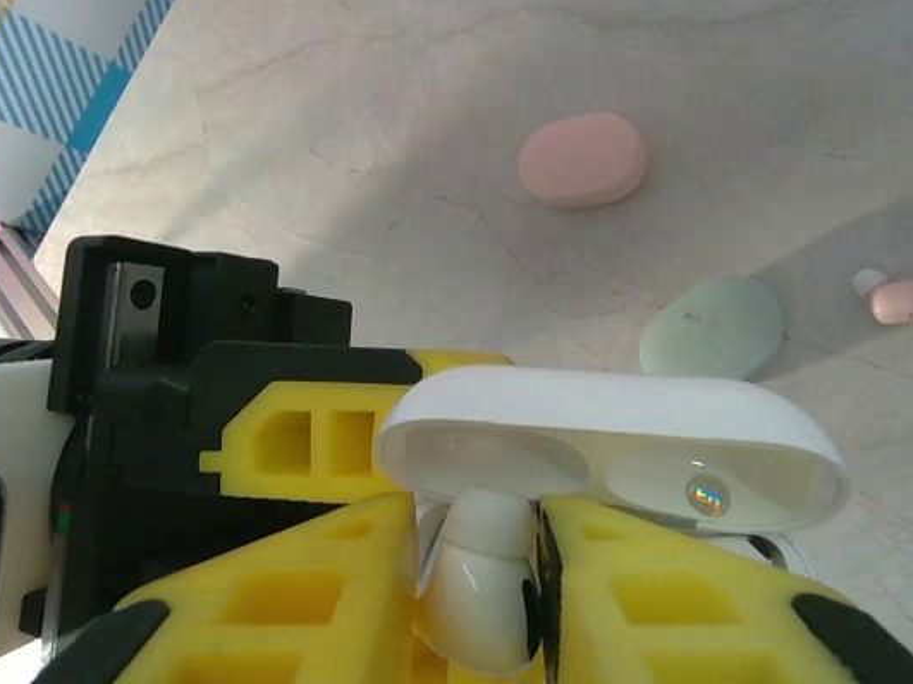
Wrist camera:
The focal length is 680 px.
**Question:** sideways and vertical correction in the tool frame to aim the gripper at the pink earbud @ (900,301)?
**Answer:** Move the gripper 16.2cm right and 4.9cm down.

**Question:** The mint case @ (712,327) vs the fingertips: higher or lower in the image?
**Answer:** The mint case @ (712,327) is higher in the image.

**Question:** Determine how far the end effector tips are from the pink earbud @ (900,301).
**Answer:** Around 23.0cm, I'd say.

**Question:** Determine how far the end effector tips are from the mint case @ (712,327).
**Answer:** Around 20.2cm, I'd say.

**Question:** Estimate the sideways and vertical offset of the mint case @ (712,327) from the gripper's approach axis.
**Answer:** Move the gripper 9.6cm right and 6.6cm down.

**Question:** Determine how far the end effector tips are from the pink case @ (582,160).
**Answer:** Around 24.6cm, I'd say.

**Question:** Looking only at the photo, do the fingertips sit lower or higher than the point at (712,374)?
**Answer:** The fingertips are lower in the photo.

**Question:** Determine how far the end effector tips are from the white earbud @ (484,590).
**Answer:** Around 0.8cm, I'd say.

